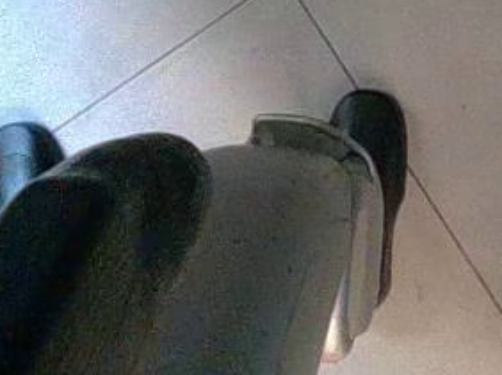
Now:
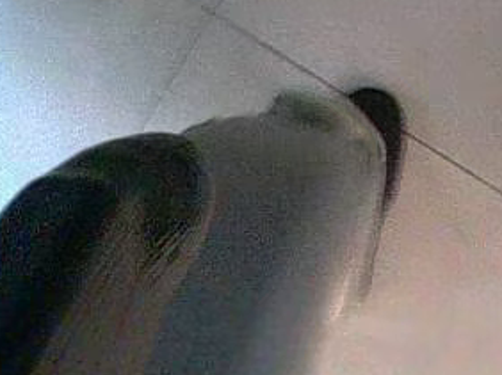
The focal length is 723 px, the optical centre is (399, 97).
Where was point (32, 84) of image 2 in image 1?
out of view
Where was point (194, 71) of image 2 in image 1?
[242, 21]
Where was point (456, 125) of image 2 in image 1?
[459, 181]
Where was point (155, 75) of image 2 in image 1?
[205, 8]
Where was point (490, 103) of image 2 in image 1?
[499, 176]
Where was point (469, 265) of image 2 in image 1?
[411, 310]
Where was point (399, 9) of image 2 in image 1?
[457, 53]
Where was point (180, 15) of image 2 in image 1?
out of view
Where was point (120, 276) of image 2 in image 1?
on the gripper
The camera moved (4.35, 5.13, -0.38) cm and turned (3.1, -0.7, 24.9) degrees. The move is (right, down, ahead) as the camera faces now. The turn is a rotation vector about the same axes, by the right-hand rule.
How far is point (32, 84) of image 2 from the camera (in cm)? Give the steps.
In image 1: out of view, so can't triangulate
Estimated depth ~ 64.4 cm
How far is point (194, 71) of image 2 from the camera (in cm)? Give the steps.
In image 1: (242, 21)
Lens distortion: small
Corrected for the turn = (242, 21) rotated by (-3.1, 0.7, -24.9) degrees = (242, 130)
Disparity in y = 130 - 71 = 59 px
Pixels from centre = 130 - 97 = 33 px
Depth = (focal length * move down - pixels from centre * move ahead) / disparity = (723 * 5.13 - 33 * (-0.38)) / 59 = (3708.99 - (-12.54)) / 59 = 3721.53 / 59 = 63.1 cm
